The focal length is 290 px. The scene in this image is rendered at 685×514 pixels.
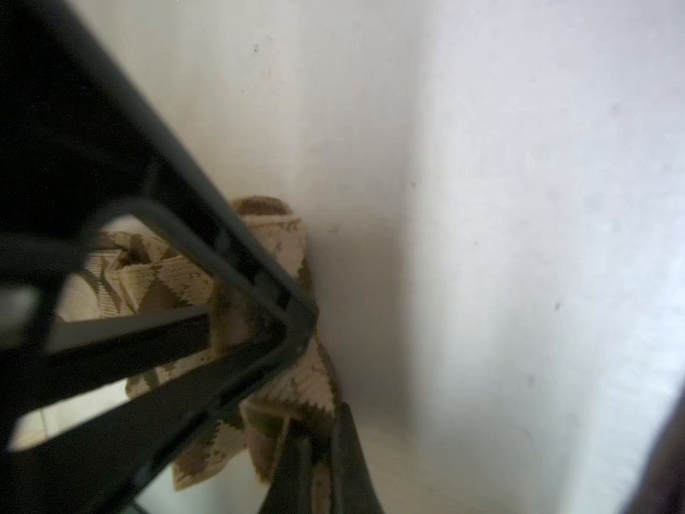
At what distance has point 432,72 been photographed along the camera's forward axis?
0.233 ft

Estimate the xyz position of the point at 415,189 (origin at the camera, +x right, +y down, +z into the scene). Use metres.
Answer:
(0.019, -0.017, 0.078)

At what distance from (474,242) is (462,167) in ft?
0.057

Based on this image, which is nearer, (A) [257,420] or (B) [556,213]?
(B) [556,213]

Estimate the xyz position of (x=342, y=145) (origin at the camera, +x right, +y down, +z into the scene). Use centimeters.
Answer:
(0.0, -3.1, 8.6)

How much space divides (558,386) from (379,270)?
0.161 feet

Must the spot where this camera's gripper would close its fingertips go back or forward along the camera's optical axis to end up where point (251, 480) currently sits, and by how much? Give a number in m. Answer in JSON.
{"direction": "forward", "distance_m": 0.047}

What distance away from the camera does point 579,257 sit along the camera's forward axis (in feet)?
0.210

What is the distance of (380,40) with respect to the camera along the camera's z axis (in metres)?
0.075

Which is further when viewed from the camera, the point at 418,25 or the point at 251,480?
the point at 251,480

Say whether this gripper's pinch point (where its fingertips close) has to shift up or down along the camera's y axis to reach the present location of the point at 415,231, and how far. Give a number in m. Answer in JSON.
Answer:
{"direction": "up", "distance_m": 0.057}

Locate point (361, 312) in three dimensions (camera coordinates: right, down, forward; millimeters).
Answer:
(6, 17, 93)

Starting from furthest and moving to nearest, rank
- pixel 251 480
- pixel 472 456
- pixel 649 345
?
pixel 251 480 > pixel 472 456 > pixel 649 345

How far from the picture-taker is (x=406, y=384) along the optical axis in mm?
90

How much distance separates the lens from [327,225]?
94mm

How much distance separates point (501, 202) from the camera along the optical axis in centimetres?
6.9

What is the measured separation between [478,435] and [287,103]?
0.357ft

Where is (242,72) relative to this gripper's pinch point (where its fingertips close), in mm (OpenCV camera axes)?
(-28, -112, 6)

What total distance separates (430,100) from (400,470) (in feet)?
0.343

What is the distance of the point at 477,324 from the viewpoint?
0.077m

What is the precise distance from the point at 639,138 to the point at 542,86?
0.062ft

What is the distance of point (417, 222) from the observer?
0.079 metres

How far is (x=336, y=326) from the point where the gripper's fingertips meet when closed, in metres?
0.029

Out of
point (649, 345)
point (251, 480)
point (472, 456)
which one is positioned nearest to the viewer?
point (649, 345)

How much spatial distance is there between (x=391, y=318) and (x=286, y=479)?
4.7cm

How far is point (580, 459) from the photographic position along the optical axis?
0.071 meters
